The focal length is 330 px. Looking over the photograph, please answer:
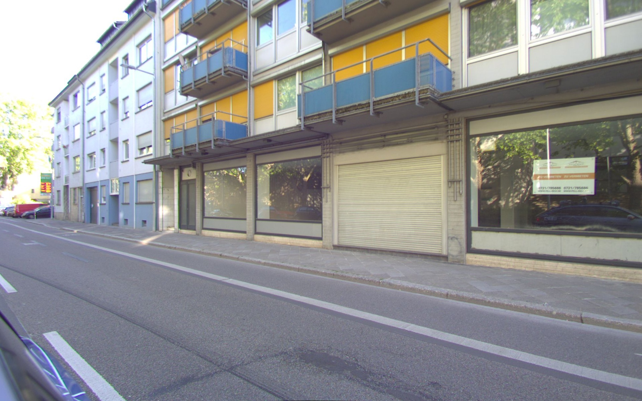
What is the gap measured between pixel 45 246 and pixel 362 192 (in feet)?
42.8

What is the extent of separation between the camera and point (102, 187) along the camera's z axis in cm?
2599

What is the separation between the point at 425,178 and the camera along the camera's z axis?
27.9 ft

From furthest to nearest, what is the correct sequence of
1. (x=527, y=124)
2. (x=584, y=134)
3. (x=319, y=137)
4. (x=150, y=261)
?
(x=319, y=137) → (x=150, y=261) → (x=584, y=134) → (x=527, y=124)

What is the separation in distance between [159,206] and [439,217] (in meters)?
15.6

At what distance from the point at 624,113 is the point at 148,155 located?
67.4 feet

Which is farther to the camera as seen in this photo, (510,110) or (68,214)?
(68,214)

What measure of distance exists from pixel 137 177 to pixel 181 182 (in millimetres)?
5641

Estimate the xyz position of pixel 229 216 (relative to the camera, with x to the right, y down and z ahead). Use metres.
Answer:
(-4.37, 0.85, 16.90)

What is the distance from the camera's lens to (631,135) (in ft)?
25.5

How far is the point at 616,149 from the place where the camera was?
964cm

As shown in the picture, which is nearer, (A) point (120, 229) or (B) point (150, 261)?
(B) point (150, 261)

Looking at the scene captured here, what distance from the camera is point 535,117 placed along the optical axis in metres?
6.95

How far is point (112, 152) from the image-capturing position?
24880 millimetres

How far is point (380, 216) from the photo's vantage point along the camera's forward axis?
940 centimetres

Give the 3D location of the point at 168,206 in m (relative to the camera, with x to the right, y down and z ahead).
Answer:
(-8.24, 0.38, 18.67)

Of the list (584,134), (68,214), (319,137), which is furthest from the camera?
(68,214)

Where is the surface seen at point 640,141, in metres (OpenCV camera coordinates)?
(8.32, -1.43, 8.56)

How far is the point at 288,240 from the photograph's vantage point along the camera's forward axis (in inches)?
465

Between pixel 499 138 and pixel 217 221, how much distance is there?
1148 centimetres

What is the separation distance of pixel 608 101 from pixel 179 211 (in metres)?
16.8

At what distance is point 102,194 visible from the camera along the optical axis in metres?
26.0

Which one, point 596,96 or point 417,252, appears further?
point 417,252
